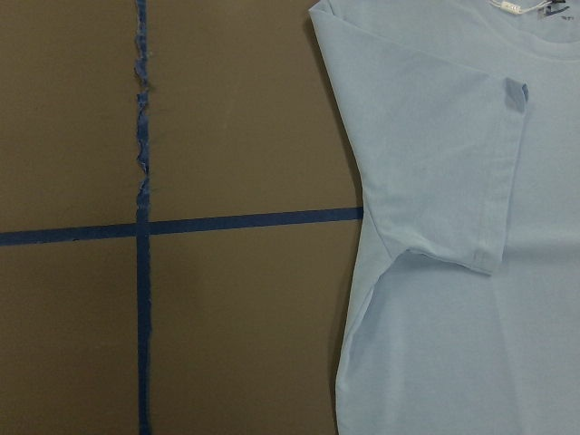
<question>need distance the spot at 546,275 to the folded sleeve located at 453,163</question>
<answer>They're about 4.6 inches apart.</answer>
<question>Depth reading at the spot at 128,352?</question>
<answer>11.7 inches.</answer>
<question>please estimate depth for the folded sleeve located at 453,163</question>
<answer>That's 14.0 inches.</answer>
